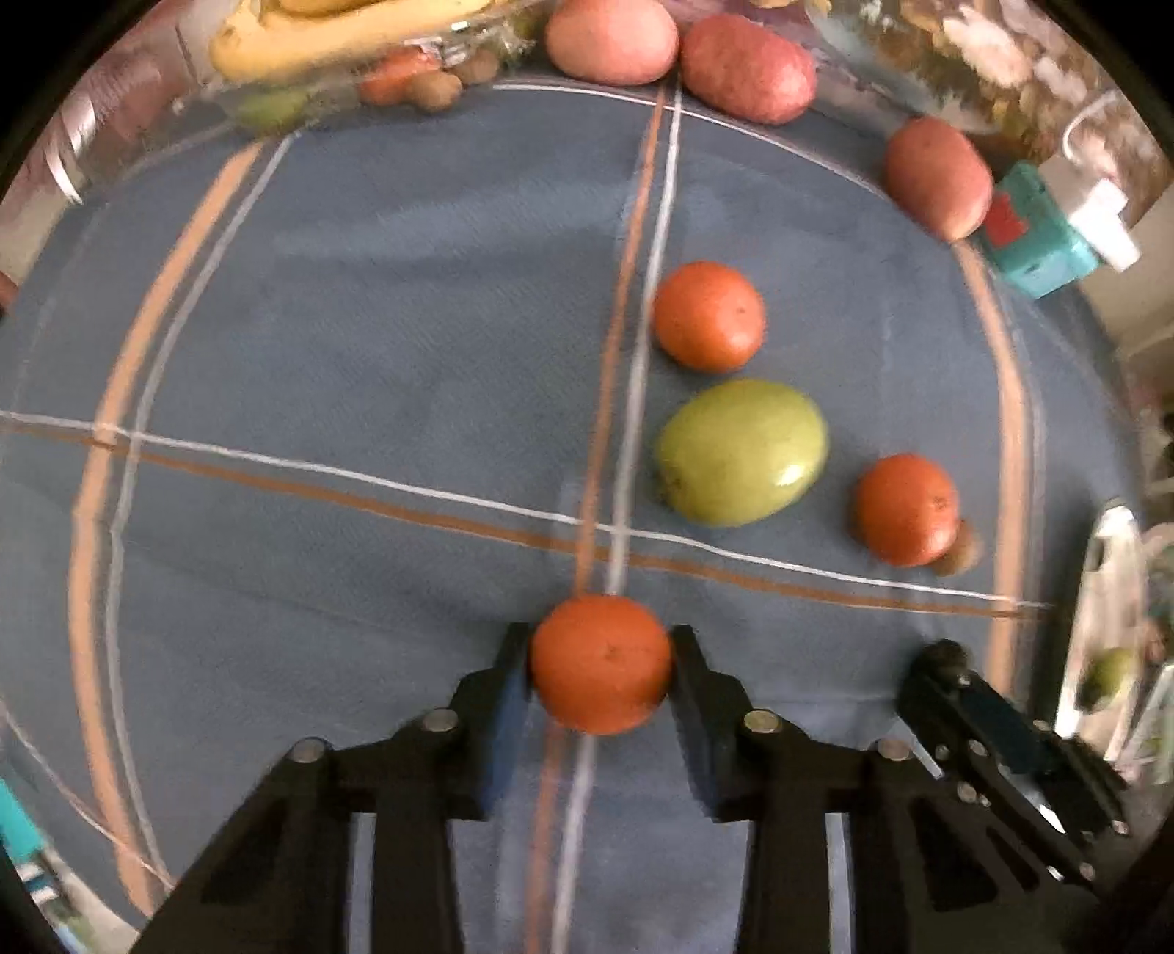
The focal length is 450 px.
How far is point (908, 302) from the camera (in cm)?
16.0
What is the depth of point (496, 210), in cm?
14.1
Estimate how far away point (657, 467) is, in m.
0.137
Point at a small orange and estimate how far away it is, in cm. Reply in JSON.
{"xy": [601, 654], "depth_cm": 10.1}
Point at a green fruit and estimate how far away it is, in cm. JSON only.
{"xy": [743, 448], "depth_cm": 10.8}
